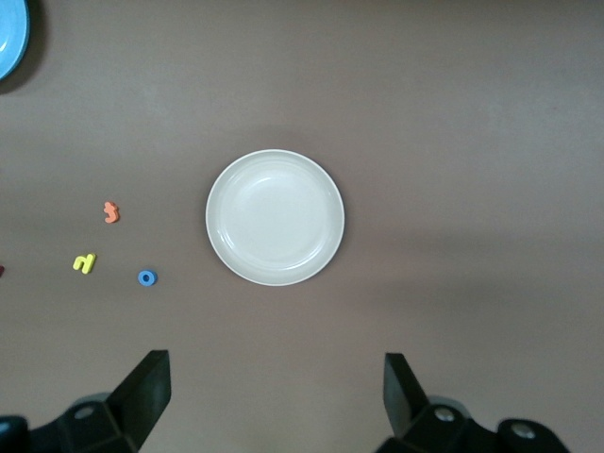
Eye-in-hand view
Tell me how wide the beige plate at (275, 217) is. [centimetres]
19.9 centimetres.
